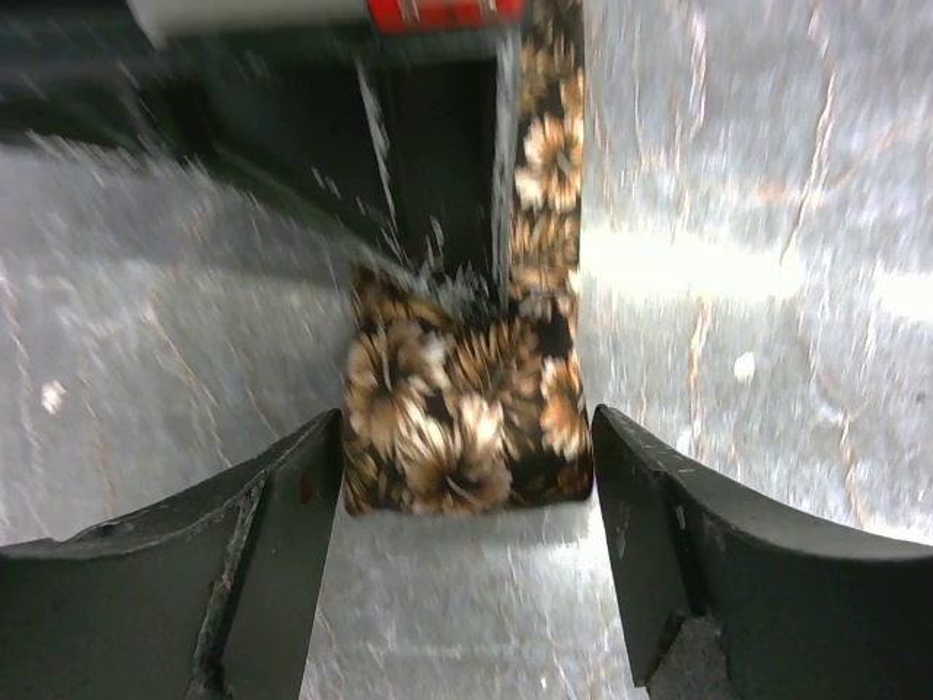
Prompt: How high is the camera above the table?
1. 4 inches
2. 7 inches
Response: 2. 7 inches

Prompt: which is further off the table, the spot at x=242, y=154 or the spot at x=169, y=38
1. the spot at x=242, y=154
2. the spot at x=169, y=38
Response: 2. the spot at x=169, y=38

